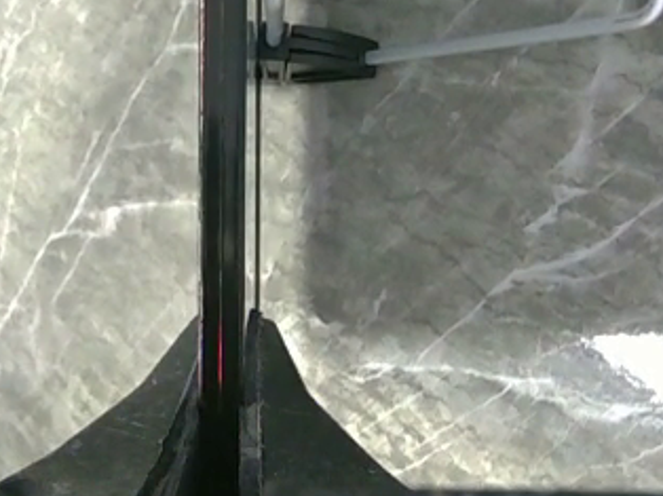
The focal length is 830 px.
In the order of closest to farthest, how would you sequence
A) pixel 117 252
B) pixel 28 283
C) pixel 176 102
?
1. pixel 176 102
2. pixel 117 252
3. pixel 28 283

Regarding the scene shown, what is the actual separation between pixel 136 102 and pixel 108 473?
339 millimetres

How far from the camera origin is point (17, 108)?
485 millimetres

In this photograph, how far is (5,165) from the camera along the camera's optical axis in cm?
50.0

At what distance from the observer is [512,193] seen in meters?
0.257

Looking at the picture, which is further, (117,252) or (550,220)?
(117,252)

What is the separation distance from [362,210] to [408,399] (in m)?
0.068

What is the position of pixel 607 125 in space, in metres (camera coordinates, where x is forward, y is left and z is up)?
(0.235, -0.076, 0.034)

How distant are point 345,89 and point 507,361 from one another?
0.368ft

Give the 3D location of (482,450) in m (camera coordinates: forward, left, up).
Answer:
(0.268, -0.047, -0.064)

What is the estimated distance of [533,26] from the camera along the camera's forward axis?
0.249 m

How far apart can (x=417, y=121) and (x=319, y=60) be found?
40 mm

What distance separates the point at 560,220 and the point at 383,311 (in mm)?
74

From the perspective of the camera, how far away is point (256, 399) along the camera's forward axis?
0.104 m

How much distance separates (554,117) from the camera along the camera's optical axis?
246 mm

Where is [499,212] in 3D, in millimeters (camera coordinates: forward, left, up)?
(260, -51, 11)

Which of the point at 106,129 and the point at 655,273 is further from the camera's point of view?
the point at 106,129

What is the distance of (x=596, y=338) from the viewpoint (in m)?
0.240

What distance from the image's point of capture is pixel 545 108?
0.814ft

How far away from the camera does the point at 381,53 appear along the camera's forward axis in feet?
0.947

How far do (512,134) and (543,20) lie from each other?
0.034 m

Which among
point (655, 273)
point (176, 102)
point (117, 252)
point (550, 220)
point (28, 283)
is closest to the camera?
point (655, 273)

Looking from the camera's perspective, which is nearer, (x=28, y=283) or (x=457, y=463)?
(x=457, y=463)
